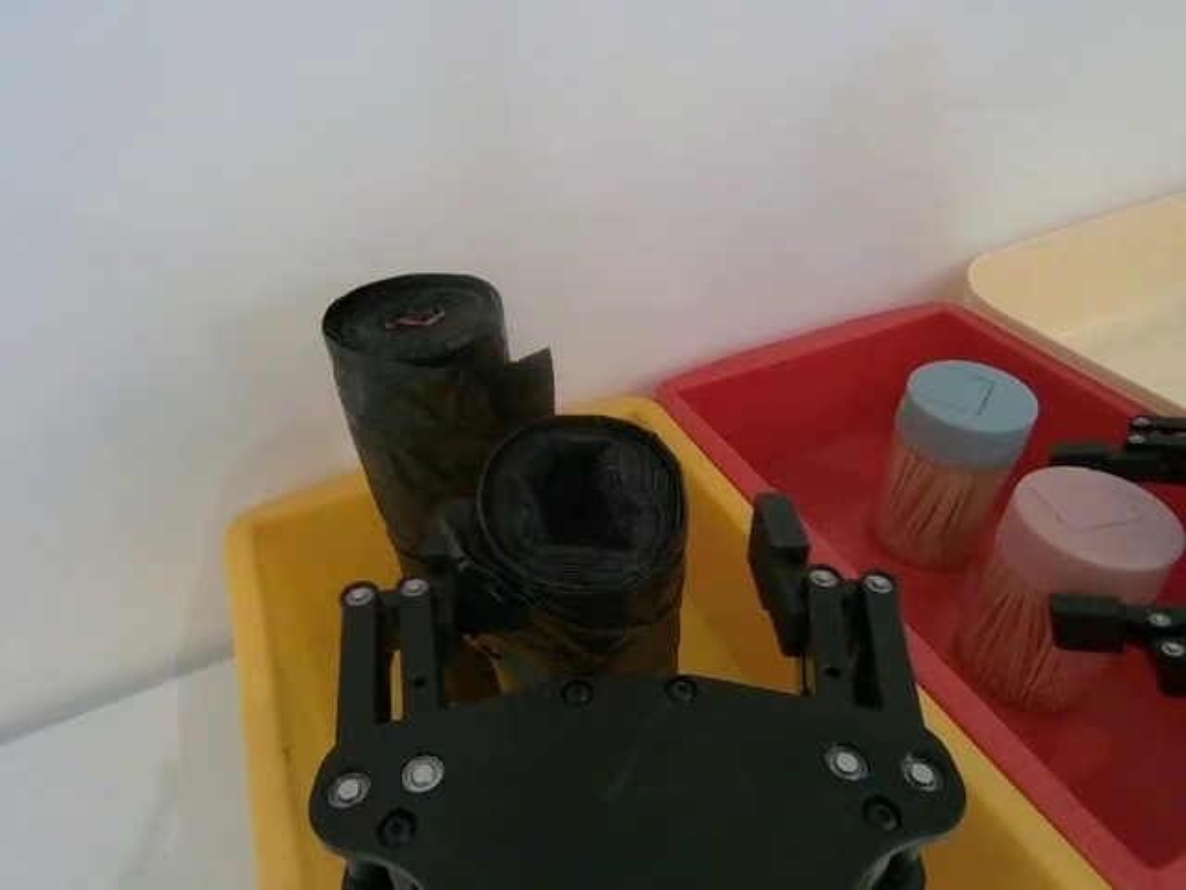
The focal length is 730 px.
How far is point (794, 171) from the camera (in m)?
0.32
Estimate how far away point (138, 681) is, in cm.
30.3
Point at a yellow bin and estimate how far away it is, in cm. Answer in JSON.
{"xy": [293, 551], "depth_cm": 28.5}
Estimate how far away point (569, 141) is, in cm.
26.3
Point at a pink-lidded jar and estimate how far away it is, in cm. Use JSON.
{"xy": [1081, 529], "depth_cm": 23.9}
